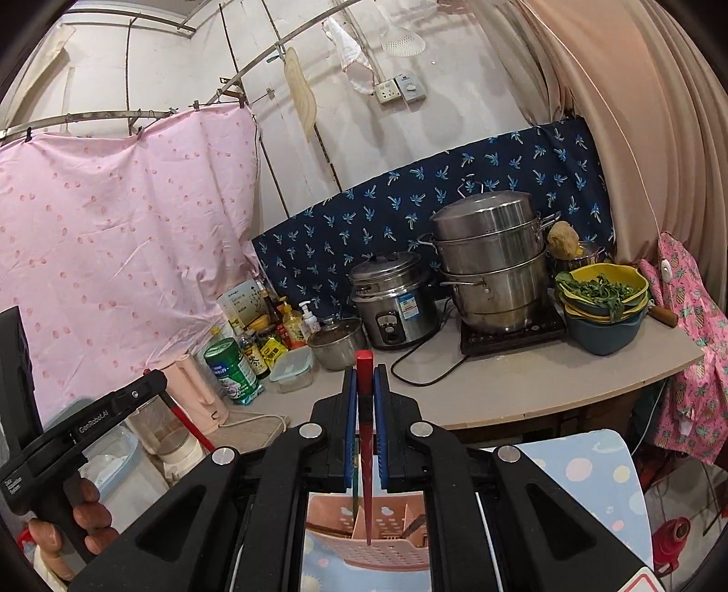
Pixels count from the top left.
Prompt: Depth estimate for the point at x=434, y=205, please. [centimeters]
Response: 90.8 centimeters from the camera.

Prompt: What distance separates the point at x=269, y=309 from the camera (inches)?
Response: Close to 44.0 inches.

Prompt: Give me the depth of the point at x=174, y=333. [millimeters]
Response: I'd say 802 millimeters.

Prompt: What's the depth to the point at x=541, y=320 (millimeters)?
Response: The point at x=541, y=320 sits about 618 millimeters away.

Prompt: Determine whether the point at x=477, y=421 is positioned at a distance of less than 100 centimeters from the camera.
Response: yes

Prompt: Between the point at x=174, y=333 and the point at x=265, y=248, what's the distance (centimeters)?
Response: 57.7 centimeters

